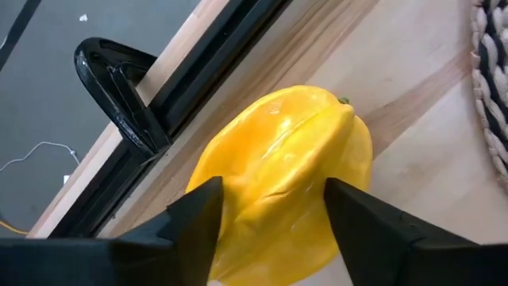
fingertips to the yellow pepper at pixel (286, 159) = 1.6 cm
